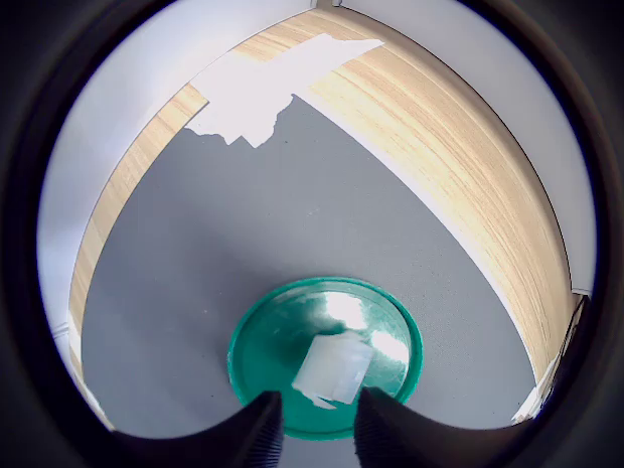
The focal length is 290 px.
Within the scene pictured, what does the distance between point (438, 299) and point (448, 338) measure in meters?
0.023

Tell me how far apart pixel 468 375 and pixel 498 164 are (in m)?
0.123

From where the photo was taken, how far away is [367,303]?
0.111 m

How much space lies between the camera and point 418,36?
0.386 ft

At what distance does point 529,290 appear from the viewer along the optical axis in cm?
11.6

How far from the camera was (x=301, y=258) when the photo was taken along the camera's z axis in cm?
11.6

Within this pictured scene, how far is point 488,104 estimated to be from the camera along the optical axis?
0.124 meters

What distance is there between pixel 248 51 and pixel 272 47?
0.015 m

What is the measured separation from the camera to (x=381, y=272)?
0.116 metres

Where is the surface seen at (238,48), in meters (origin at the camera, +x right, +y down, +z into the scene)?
(-0.046, -0.115, 0.125)

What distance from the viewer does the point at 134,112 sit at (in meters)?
0.099

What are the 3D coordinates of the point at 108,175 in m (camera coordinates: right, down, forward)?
(-0.123, -0.037, 0.114)

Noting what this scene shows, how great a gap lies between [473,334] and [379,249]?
2.83 inches

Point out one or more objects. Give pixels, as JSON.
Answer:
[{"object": "terminal", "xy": [335, 370]}]

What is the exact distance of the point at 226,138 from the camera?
0.392 ft
